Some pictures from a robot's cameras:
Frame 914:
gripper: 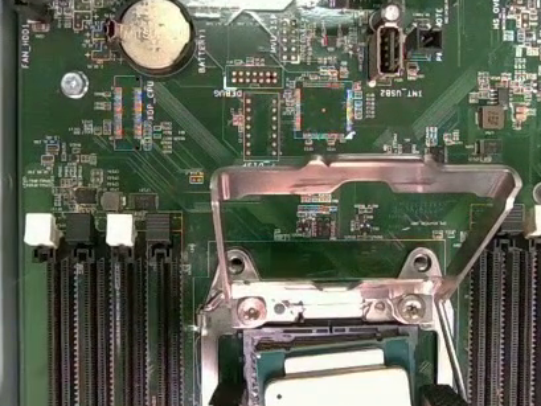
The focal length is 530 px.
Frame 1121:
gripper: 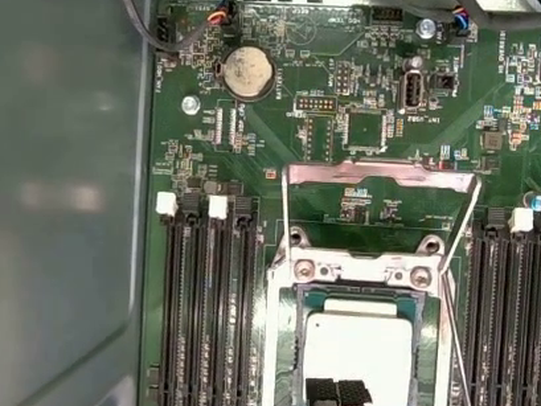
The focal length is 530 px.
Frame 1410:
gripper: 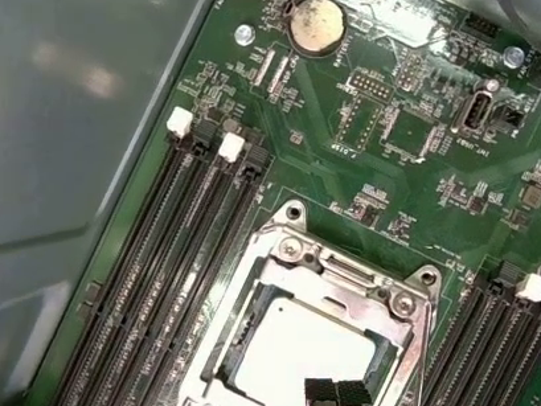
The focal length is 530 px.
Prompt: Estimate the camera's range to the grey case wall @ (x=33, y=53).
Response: 0.118 meters or so.

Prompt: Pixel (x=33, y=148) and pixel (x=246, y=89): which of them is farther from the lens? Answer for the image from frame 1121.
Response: The more distant is pixel (x=246, y=89).

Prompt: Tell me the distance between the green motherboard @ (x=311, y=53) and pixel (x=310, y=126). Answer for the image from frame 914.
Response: The distance is about 0.022 meters.

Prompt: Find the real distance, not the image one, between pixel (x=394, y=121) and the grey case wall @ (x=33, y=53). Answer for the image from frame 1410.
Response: Approximately 0.125 meters.

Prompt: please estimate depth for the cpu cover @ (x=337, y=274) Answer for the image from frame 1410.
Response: I'd estimate 0.192 meters.

